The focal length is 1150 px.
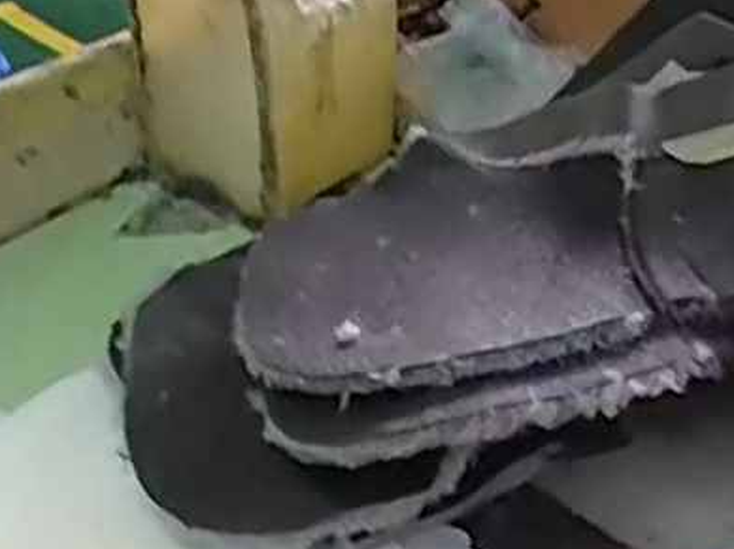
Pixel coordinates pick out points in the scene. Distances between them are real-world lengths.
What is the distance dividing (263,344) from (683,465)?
186 mm

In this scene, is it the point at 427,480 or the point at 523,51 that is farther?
the point at 523,51

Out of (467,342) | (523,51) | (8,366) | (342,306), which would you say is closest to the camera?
(467,342)

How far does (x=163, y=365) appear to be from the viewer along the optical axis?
0.482 metres

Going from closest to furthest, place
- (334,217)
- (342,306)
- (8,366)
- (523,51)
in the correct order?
(342,306)
(334,217)
(8,366)
(523,51)

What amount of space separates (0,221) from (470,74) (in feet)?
0.925

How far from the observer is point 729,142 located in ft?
1.725

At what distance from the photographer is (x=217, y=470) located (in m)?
0.446

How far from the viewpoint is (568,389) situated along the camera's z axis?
0.404 m

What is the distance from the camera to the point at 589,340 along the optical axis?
1.410 ft

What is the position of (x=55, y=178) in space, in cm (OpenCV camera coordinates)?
(-18.2, -5.6, 69.1)

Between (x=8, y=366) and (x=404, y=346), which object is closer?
(x=404, y=346)

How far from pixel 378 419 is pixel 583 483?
124 millimetres

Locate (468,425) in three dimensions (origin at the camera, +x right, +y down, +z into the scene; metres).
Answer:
(0.035, 0.051, 0.390)

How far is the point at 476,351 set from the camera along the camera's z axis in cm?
42.0

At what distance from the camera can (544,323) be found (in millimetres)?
434

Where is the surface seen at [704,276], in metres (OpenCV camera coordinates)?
(0.141, 0.001, 0.472)

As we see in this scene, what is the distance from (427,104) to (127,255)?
19.2 cm

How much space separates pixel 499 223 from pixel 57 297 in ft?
0.838

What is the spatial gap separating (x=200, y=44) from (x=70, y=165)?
117 millimetres

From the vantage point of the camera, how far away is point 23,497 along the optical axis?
18.88 inches

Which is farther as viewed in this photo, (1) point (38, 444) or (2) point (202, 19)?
(2) point (202, 19)

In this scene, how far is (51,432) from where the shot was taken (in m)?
0.505
